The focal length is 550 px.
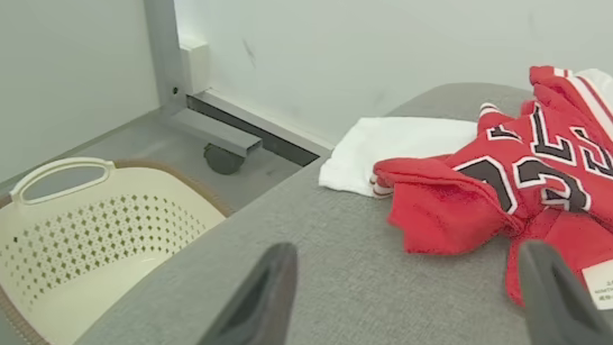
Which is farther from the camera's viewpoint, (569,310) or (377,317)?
(377,317)

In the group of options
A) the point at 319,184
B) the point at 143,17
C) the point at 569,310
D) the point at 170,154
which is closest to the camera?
the point at 569,310

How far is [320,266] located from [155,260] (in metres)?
0.505

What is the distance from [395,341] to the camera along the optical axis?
26.5 cm

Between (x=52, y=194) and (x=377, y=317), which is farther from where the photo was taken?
(x=52, y=194)

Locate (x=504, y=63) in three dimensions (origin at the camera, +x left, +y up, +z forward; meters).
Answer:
(-0.256, 0.141, 0.691)

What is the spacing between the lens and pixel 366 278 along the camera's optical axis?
0.995ft

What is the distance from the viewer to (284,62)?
3.020 feet

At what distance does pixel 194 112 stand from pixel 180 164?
92mm

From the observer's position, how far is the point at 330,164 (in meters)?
0.396

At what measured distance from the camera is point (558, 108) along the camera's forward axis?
0.382 meters

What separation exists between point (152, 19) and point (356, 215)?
665 mm

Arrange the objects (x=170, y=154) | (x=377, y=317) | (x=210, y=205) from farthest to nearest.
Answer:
(x=170, y=154)
(x=210, y=205)
(x=377, y=317)

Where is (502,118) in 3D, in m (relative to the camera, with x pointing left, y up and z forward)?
(-0.140, 0.039, 0.379)

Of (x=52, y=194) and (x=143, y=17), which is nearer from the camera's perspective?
(x=52, y=194)

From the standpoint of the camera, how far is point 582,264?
27.0 centimetres

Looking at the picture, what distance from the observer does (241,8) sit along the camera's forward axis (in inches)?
36.76

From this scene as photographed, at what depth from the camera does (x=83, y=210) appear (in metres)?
0.738

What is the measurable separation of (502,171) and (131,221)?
575mm

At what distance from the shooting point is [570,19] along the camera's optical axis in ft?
2.043

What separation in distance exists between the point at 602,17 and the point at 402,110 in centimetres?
28.2

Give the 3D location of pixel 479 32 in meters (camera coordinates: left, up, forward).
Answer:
(-0.224, 0.179, 0.697)

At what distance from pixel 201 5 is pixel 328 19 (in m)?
0.254
